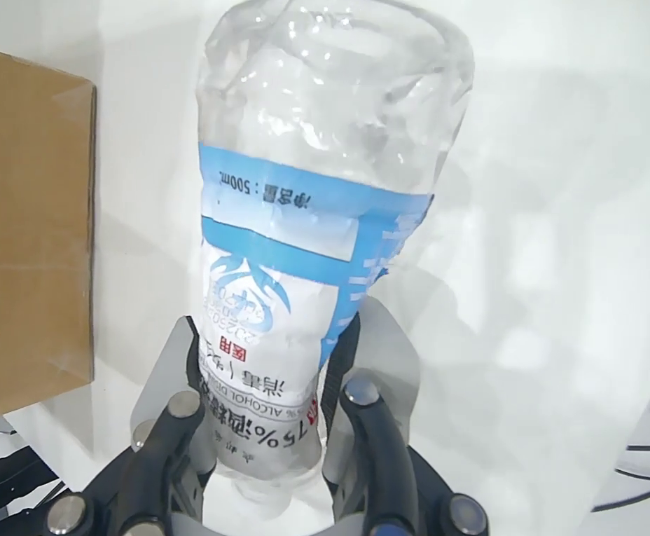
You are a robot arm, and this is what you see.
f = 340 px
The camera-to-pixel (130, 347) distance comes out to 23.5 cm.
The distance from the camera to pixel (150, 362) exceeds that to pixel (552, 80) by 11.6 cm.
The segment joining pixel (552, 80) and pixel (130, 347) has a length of 27.2 cm.
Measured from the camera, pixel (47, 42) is 24.8 cm away.
